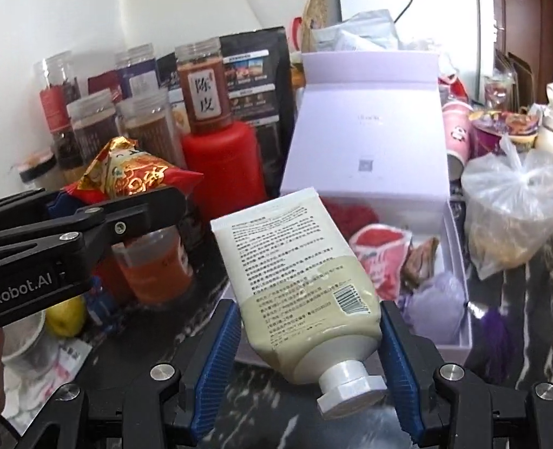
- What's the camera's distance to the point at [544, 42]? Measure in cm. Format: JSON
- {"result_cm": 230.5}
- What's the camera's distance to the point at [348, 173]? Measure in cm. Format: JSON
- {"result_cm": 42.8}
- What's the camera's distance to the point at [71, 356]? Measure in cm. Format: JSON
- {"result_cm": 32.3}
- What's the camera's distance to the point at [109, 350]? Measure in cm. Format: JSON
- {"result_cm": 33.3}
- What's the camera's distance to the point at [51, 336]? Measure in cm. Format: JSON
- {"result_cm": 32.2}
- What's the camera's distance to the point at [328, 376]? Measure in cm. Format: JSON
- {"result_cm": 9.1}
